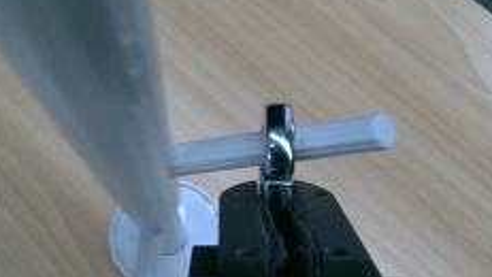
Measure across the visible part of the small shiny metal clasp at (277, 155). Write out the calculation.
True size ≈ 1.9 cm
Edge pixels: (275, 185), (283, 105)
Apparent size = √((283 − 275)² + (185 − 105)²) = 80 px
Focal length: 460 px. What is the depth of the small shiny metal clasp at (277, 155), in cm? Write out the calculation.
Depth = focal length × true size ÷ apparent size = 460 × 1.9 ÷ 80 = 10.9 cm
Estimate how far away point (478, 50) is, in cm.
28.4
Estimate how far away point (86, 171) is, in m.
0.252
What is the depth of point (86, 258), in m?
0.241
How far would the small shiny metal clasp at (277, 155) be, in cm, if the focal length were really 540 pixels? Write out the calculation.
Depth = focal length × true size ÷ apparent size = 540 × 1.9 ÷ 80 = 12.8 cm
